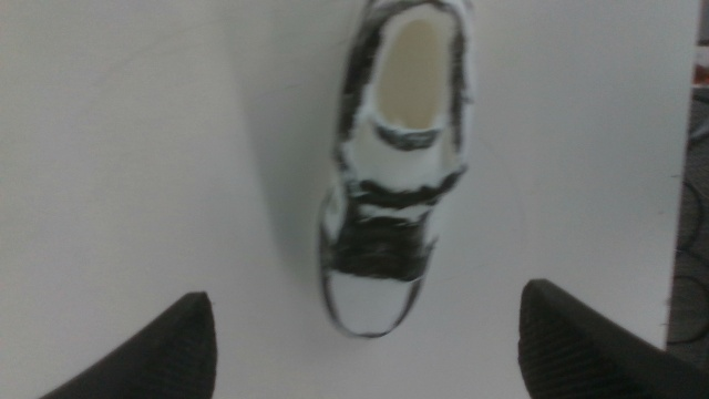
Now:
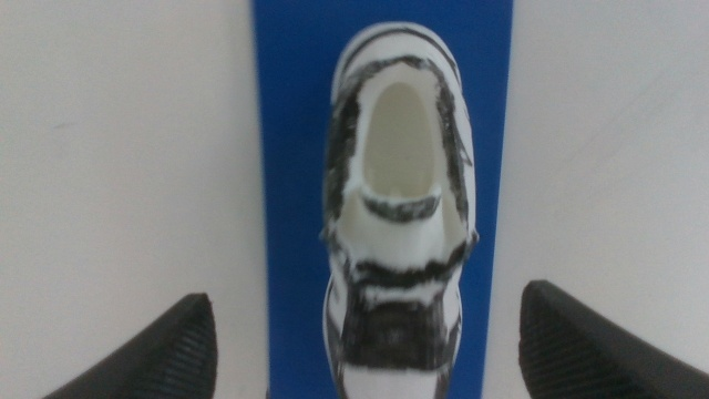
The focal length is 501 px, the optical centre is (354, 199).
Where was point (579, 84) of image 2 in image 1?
out of view
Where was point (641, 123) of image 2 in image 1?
out of view
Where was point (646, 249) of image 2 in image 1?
out of view
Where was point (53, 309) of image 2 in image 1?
out of view
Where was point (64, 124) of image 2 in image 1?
out of view
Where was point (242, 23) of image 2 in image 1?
out of view
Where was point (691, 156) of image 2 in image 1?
out of view
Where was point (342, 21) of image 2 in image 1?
out of view
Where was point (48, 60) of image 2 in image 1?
out of view
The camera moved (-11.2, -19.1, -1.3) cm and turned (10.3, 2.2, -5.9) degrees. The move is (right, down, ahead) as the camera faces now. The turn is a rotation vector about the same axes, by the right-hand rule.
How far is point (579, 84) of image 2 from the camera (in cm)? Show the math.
Same point in image 1: out of view, so can't triangulate
Depth ≈ 19.8 cm
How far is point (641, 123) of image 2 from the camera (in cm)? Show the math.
Same point in image 1: out of view, so can't triangulate
Depth ≈ 19.9 cm
